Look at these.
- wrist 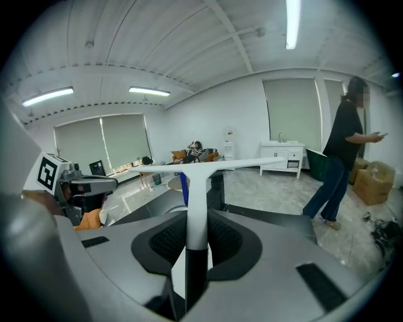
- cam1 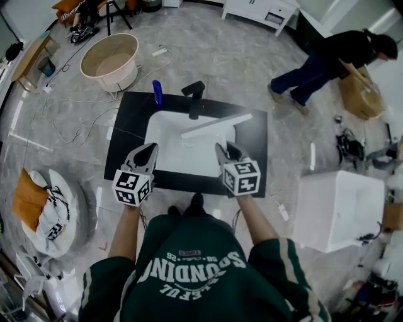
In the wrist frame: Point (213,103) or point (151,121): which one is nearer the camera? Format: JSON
{"estimate": "point (213,103)"}

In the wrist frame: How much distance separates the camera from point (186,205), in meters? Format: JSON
{"estimate_m": 0.48}

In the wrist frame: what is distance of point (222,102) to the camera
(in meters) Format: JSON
{"estimate_m": 2.59}

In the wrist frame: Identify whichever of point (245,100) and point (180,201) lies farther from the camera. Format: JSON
{"estimate": "point (245,100)"}

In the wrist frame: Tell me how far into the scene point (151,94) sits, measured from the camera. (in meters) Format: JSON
{"estimate_m": 2.59}

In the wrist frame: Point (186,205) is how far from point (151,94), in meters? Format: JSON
{"estimate_m": 3.66}

